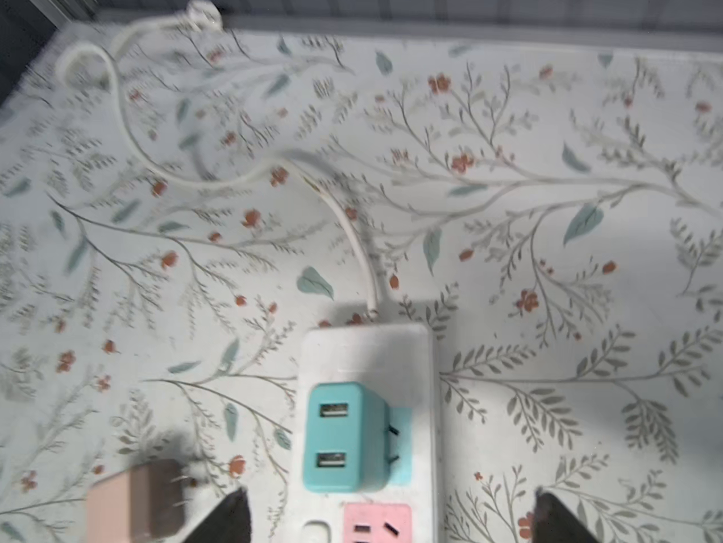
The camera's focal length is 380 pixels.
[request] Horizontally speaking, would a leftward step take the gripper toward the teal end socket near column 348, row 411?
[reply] Yes
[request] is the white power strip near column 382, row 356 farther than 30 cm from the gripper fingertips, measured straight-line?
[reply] No
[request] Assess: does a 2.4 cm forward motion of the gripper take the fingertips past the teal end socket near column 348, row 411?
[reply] No
